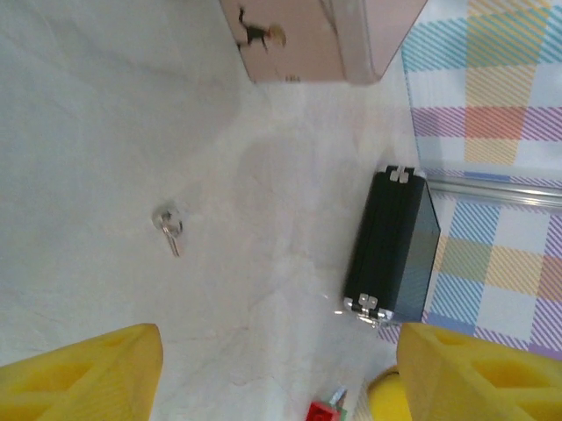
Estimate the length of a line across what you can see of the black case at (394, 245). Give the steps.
Actual span ≈ 20.7 cm
Edge pixels: (377, 324), (412, 168)
Apparent span = sqrt((412 - 377)^2 + (324 - 168)^2) = 160 px
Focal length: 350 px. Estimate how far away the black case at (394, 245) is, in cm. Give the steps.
Depth = focal length * actual span / apparent span = 350 * 20.7 / 160 = 45.3 cm
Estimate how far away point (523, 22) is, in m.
0.426
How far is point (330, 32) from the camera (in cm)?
17.7
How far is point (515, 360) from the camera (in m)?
0.070
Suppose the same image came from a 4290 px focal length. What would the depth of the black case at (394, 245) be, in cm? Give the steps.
Depth = focal length * actual span / apparent span = 4290 * 20.7 / 160 = 555.0 cm
